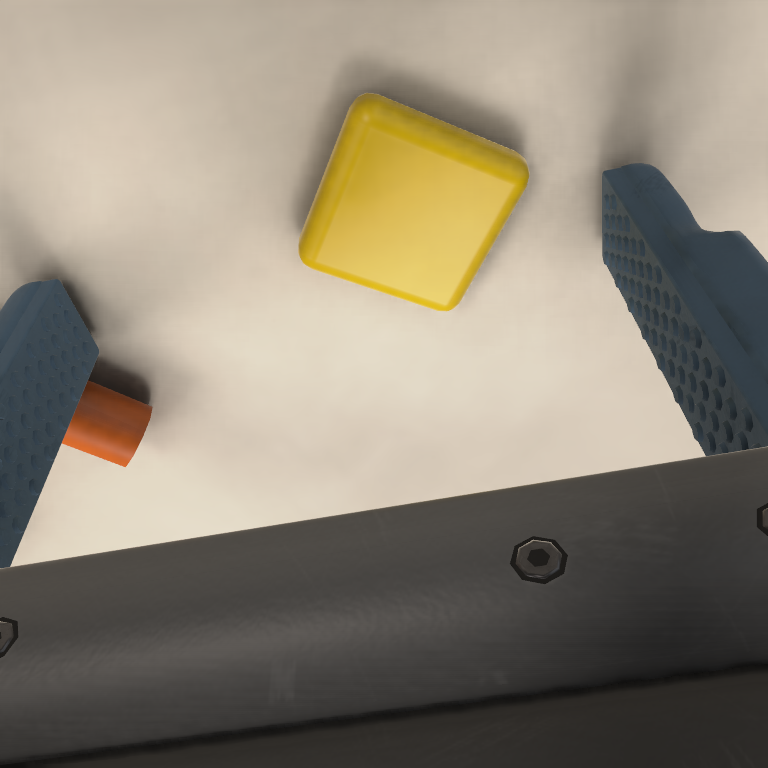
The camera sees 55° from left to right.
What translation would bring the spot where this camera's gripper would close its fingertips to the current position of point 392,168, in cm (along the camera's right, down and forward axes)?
(1.2, -1.4, -2.1)

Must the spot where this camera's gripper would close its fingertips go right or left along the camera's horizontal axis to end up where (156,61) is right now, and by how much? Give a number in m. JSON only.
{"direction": "left", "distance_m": 0.029}

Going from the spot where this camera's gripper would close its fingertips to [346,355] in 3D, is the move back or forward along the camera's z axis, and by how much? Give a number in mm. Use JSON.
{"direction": "forward", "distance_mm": 19}

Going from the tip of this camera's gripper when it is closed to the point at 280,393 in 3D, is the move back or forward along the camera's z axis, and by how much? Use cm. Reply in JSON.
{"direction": "forward", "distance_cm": 2.6}

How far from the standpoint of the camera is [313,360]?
172mm

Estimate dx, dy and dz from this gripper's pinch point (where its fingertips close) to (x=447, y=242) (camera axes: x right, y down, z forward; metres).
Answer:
(0.023, -0.003, -0.010)

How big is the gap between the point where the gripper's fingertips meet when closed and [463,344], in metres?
0.038

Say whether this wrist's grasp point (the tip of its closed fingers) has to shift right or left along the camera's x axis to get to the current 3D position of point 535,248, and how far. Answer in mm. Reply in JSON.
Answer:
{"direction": "right", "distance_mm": 43}

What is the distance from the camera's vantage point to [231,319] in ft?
0.537

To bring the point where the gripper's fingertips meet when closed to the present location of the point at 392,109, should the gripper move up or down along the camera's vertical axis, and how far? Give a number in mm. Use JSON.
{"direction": "up", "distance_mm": 23}

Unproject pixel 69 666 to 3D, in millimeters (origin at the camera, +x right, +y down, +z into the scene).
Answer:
(-28, 25, 64)

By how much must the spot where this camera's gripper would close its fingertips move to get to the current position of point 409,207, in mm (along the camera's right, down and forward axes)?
(16, -9, -15)

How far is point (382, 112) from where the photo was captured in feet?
0.415

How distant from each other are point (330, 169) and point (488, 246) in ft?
0.112

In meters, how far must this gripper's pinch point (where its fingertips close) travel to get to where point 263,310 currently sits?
0.021

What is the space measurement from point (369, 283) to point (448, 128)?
0.110 feet

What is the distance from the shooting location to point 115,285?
0.157m

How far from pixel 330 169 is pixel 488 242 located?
1.32 inches

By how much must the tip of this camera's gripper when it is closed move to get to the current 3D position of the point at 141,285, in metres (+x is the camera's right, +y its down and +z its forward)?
(-0.041, 0.003, 0.005)

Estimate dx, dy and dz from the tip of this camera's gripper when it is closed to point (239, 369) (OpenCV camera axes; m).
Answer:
(-0.023, 0.021, 0.021)
